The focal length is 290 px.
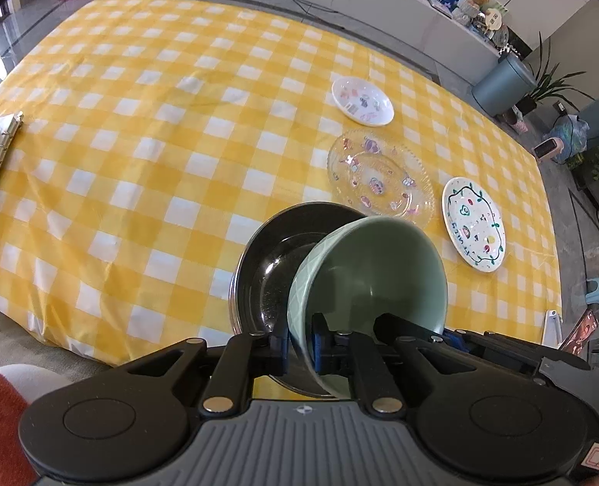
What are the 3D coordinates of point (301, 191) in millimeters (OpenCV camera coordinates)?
(2, -53, 297)

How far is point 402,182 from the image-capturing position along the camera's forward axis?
34.4 centimetres

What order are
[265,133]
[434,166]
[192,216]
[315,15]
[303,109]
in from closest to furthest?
[192,216], [265,133], [303,109], [434,166], [315,15]

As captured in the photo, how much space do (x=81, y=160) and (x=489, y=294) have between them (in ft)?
1.775

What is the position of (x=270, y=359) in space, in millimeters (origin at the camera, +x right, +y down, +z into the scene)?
(-10, 41, 95)

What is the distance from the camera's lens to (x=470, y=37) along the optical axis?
108.4 centimetres

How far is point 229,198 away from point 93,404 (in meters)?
0.240

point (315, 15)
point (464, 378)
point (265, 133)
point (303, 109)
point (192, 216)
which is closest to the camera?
point (464, 378)

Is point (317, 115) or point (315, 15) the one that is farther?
point (315, 15)

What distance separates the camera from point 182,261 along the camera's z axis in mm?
241

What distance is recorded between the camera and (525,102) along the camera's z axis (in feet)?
4.287

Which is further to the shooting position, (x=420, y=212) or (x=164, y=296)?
(x=420, y=212)

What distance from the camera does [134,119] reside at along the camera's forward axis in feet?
0.876

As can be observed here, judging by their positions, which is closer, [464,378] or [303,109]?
[464,378]

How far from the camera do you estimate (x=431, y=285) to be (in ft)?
0.501

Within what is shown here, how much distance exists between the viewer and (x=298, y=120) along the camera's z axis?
1.076 ft

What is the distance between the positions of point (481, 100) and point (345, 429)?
1864 mm

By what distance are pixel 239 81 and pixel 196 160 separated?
0.444ft

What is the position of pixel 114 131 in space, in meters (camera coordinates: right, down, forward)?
(-0.207, -0.127, 0.256)

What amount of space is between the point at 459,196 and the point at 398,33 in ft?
4.752

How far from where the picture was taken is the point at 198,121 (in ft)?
0.946

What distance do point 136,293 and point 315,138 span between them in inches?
10.09

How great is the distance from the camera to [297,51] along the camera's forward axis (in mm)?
376
